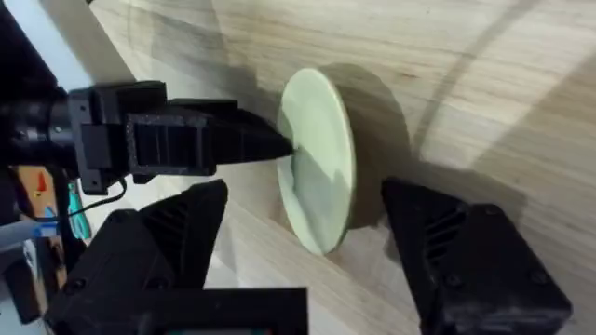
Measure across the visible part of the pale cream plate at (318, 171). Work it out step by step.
Physical size ≈ 11.0 cm
Opposite edges: (316, 70), (316, 253)
Size in pixels = 253 - 70 = 183 px
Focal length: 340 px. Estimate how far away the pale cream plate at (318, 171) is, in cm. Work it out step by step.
Distance = focal length * physical size / size in pixels = 340 * 11.0 / 183 = 20.4 cm
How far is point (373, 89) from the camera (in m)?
0.205
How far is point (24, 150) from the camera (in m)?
0.229
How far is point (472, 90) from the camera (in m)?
0.169
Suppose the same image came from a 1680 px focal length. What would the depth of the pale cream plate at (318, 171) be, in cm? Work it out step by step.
Distance = focal length * physical size / size in pixels = 1680 * 11.0 / 183 = 101.0 cm
